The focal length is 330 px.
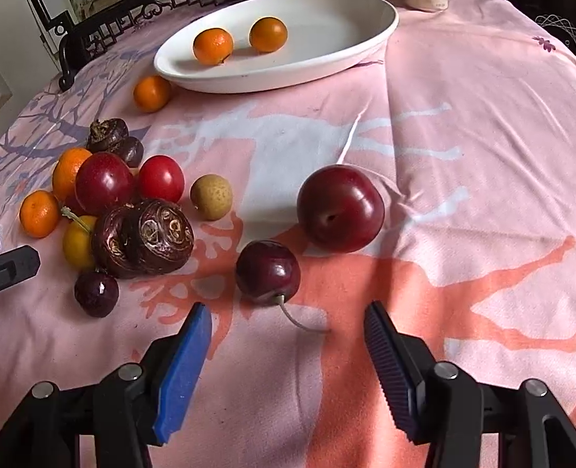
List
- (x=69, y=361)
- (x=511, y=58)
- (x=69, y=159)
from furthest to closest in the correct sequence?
(x=511, y=58)
(x=69, y=159)
(x=69, y=361)

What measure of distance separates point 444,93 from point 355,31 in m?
0.142

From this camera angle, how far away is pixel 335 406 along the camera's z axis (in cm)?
11.5

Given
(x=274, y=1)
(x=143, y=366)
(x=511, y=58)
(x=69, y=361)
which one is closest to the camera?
(x=143, y=366)

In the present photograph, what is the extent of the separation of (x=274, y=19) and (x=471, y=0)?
0.345m

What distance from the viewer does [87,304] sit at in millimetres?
144

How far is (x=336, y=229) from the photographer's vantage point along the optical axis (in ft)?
0.446

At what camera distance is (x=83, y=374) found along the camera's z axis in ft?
0.456

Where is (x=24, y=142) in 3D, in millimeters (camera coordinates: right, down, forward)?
(-401, -136, 356)

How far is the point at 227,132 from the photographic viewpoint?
0.230 meters

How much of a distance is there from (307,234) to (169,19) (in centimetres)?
60.4

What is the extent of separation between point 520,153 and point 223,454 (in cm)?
23.4

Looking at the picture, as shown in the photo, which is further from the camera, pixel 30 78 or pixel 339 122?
pixel 30 78

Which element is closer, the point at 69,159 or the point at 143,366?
the point at 143,366

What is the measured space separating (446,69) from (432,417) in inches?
10.67

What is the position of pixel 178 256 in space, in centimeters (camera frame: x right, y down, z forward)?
(-5.4, 1.1, 15.5)

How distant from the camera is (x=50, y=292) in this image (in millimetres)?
175

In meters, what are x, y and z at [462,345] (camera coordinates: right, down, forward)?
(0.073, 0.047, 0.116)

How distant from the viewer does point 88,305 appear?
0.144 meters

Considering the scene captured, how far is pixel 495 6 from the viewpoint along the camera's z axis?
320 mm

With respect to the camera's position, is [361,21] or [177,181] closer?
[177,181]

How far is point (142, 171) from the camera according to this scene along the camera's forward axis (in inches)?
7.20

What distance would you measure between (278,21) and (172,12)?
16.14 inches
